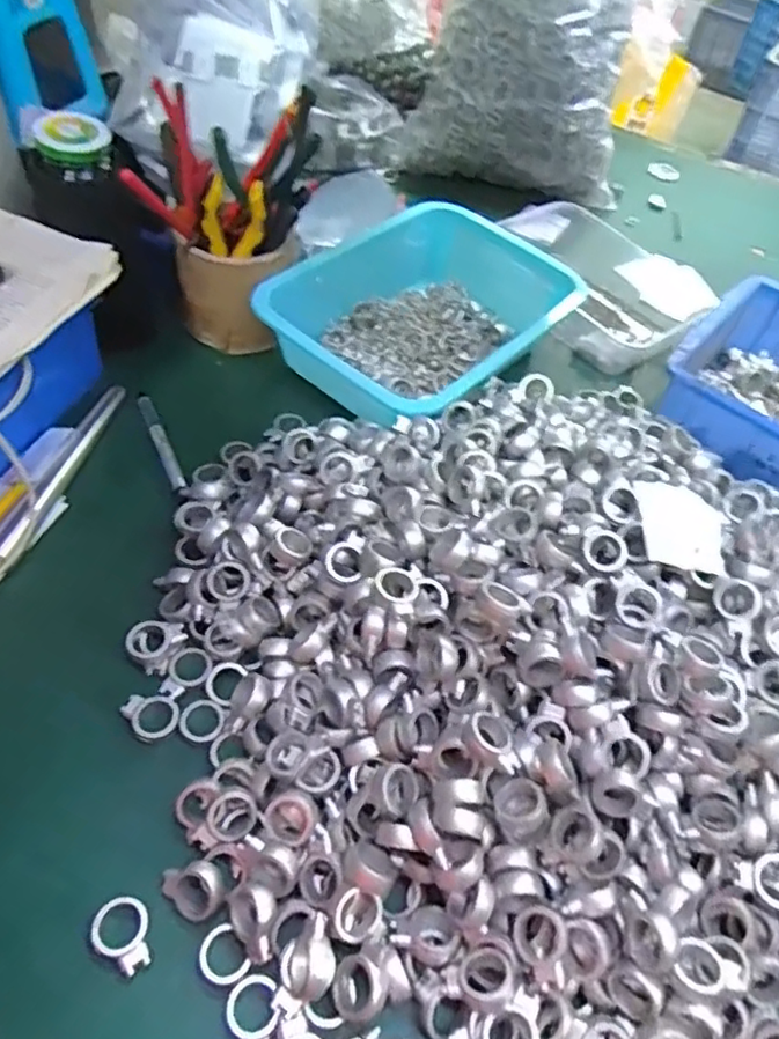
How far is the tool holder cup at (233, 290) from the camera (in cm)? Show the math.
Edge pixels: (292, 229), (196, 340)
Actual size ≈ 12.8 cm
Apparent size = sqrt((292 - 196)^2 + (340 - 229)^2) = 147 px
Focal length ≈ 700 px
Depth = focal length * actual size / apparent size = 700 * 12.8 / 147 = 61.0 cm
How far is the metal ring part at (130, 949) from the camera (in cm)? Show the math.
Edge pixels: (126, 896), (126, 978)
Actual size ≈ 4.1 cm
Apparent size = 978 - 896 = 82 px
Depth = focal length * actual size / apparent size = 700 * 4.1 / 82 = 35.0 cm
